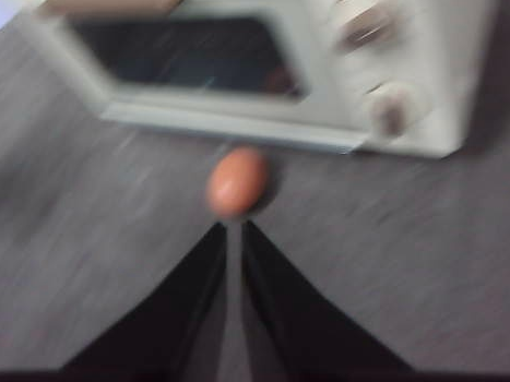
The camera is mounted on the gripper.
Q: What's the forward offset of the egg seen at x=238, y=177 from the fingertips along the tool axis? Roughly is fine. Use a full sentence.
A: Ignoring sideways offset, the egg seen at x=238, y=177 is ahead of the fingertips along the gripper's pointing direction by 25 cm.
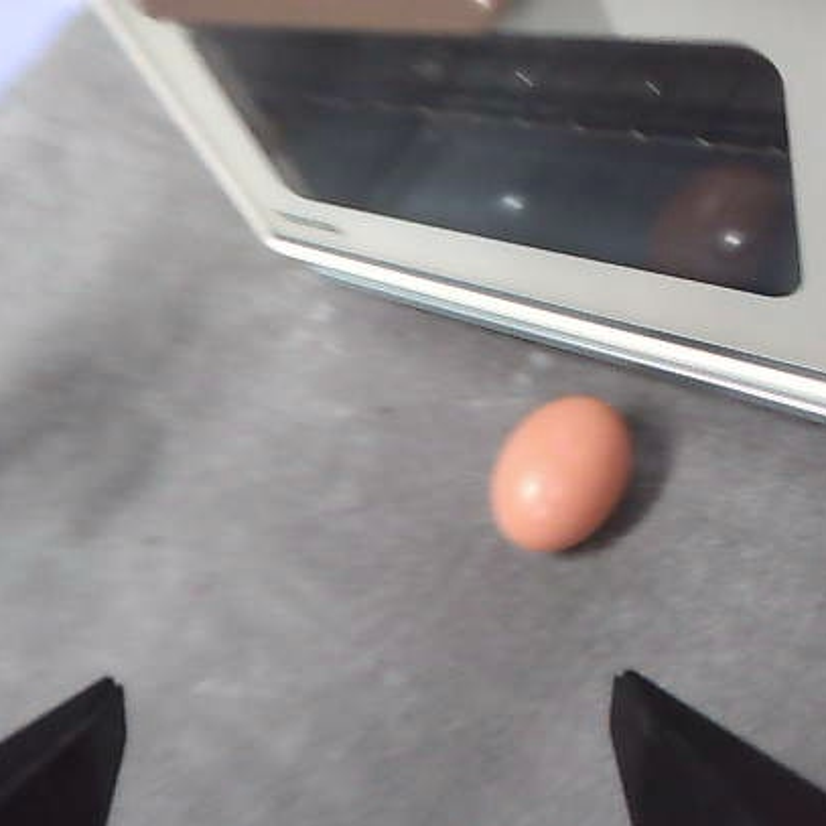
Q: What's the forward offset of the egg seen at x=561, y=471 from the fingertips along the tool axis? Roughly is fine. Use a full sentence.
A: Ignoring sideways offset, the egg seen at x=561, y=471 is ahead of the fingertips along the gripper's pointing direction by 19 cm.
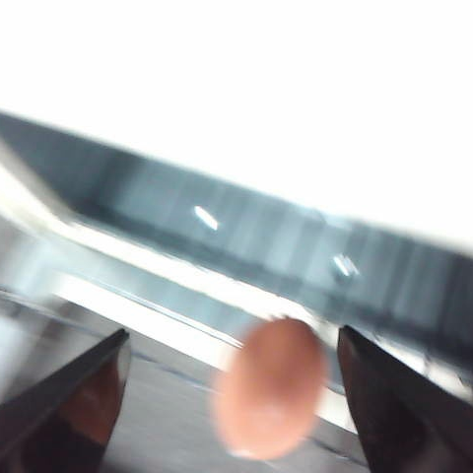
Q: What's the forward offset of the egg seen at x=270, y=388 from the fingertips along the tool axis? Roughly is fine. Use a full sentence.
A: Ignoring sideways offset, the egg seen at x=270, y=388 is ahead of the fingertips along the gripper's pointing direction by 3 cm.
